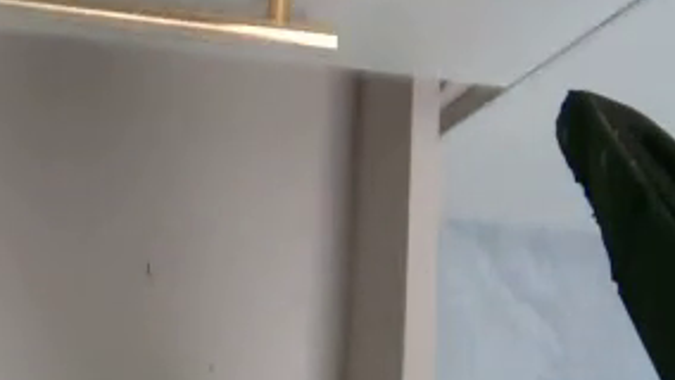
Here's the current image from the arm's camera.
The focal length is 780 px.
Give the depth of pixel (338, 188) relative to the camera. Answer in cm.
It's roughly 63.0 cm from the lens.
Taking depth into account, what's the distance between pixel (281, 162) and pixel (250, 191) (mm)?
Roughly 34 mm.
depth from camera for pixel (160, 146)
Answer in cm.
About 60.0 cm from the camera.
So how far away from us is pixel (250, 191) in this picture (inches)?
It's roughly 24.1 in from the lens.
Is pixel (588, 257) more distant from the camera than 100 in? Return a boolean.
False
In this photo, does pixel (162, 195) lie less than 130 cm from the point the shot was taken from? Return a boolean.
True
